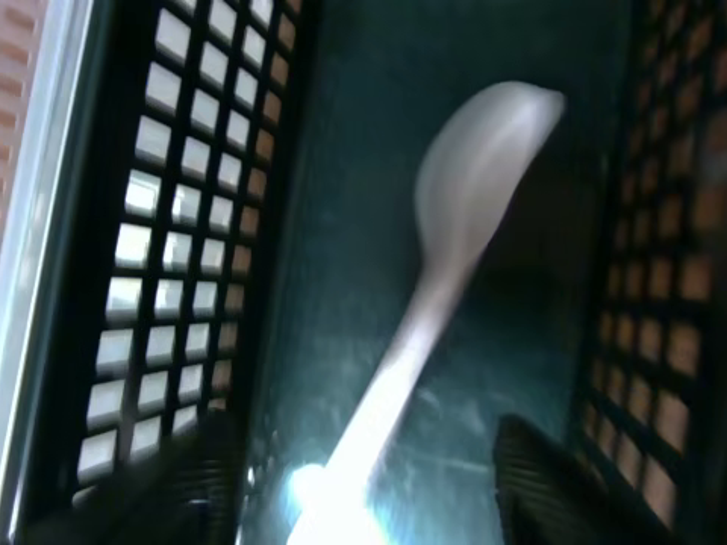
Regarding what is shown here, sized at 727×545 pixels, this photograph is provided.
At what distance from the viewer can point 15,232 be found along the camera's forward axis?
0.650 ft

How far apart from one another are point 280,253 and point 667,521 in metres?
0.124

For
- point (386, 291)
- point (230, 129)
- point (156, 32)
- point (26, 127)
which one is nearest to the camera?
point (156, 32)

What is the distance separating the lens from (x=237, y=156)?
140 mm

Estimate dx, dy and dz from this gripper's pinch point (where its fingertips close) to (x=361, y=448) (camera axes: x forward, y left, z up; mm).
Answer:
(62, 0, -22)

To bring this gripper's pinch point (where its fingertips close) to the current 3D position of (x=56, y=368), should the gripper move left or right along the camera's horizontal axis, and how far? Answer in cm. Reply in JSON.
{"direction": "left", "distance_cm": 5.9}

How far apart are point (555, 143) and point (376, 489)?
119 mm

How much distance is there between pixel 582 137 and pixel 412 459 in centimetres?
10.9

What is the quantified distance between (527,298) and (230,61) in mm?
107

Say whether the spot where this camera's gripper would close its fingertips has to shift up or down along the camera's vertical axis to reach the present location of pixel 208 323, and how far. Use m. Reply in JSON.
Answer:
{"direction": "up", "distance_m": 0.020}

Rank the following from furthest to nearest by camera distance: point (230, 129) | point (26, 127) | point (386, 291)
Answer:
point (26, 127), point (386, 291), point (230, 129)

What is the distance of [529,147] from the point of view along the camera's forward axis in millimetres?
144

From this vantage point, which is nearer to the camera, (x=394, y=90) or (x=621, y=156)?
(x=621, y=156)

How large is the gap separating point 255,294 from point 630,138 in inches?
4.70

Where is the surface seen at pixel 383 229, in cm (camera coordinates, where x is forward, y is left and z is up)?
(15.8, -0.7, 1.4)

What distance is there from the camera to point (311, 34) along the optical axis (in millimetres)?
165

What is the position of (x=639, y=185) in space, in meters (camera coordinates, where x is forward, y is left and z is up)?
(0.124, -0.070, 0.022)

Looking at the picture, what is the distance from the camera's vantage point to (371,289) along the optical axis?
0.158 meters

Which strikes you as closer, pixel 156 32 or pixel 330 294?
pixel 156 32

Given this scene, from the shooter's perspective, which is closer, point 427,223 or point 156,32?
point 156,32

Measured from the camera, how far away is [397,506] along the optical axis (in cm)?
15.1

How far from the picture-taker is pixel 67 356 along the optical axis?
0.316 feet

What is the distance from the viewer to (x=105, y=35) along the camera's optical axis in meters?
0.095

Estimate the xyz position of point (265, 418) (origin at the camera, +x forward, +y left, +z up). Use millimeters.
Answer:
(167, 33, -50)

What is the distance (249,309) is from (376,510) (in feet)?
0.245

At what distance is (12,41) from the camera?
187 millimetres

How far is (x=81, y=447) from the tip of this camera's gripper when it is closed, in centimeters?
5.9
